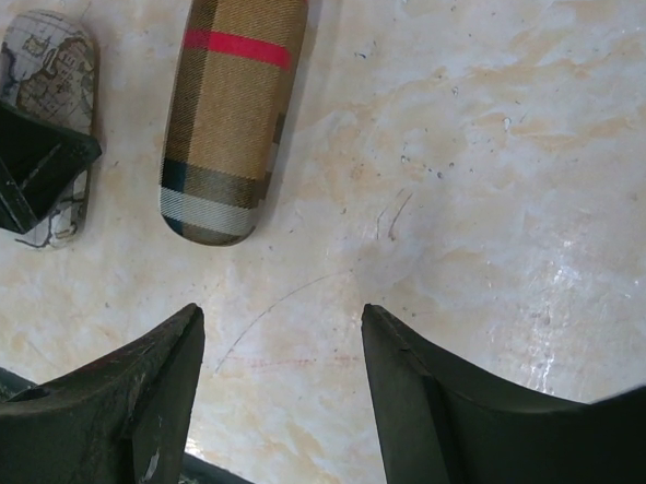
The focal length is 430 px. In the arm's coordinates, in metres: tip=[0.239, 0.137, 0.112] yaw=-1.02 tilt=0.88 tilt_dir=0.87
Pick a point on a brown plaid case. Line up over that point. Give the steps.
Brown plaid case: at (244, 36)
Going straight down, the gripper lands at: (352, 281)
Error right in the image: about -0.048 m
Error up in the image: about 0.127 m
Image right, in the arm's axes = (cos(yaw), sin(yaw)) = (cos(-1.02), sin(-1.02)) = (0.523, -0.852)
Image up, in the arm's axes = (-sin(yaw), cos(yaw)) = (0.852, 0.523)
Move = error right * image right + error up * image up = -0.048 * (0.523, -0.852) + 0.127 * (0.852, 0.523) = (0.083, 0.107) m
New position = tip + move = (0.239, 0.137) + (0.083, 0.107) = (0.322, 0.244) m
Length of the move = sqrt(0.083^2 + 0.107^2) = 0.135 m
Lined up before moving (within 0.02 m)? 0.135 >= 0.02, so no
